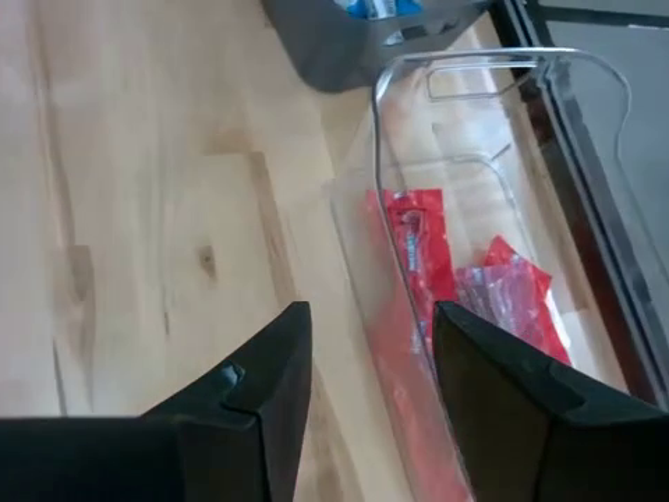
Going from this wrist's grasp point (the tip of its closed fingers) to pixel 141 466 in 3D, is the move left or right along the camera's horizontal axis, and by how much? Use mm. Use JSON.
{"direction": "left", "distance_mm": 27}

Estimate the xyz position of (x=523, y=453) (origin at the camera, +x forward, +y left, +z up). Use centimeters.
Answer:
(6.7, -2.8, -3.0)

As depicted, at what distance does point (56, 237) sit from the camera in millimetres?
248

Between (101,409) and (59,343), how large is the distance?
1.58 inches

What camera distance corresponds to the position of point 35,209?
249 mm

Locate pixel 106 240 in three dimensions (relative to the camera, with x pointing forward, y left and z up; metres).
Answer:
(0.255, 0.128, 0.006)

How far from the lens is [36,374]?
0.228m

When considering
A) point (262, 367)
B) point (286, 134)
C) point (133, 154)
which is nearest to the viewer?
point (262, 367)

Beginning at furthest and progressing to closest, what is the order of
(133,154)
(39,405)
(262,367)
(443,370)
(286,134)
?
1. (286,134)
2. (133,154)
3. (39,405)
4. (443,370)
5. (262,367)

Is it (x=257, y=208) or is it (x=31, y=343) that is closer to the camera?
(x=31, y=343)

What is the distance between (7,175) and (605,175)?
408 mm

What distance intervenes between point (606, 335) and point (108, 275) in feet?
1.127

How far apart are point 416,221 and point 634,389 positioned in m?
0.206

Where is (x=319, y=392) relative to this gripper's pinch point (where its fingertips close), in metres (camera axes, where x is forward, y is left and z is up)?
(0.156, 0.021, -0.064)

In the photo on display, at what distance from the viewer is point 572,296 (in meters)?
0.337

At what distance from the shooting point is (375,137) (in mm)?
322

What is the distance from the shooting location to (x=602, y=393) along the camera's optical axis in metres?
0.064

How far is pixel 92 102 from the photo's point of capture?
0.275 meters

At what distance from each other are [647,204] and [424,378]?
172.0cm

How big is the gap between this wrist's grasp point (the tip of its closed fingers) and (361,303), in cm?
17.9

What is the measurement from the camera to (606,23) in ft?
5.983

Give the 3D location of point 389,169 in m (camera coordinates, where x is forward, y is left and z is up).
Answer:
(0.323, -0.039, 0.058)

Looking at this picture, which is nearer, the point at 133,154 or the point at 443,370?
the point at 443,370

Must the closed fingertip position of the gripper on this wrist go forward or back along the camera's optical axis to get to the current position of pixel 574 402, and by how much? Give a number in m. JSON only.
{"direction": "back", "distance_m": 0.048}

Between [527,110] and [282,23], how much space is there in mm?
213

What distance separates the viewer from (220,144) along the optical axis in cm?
29.1
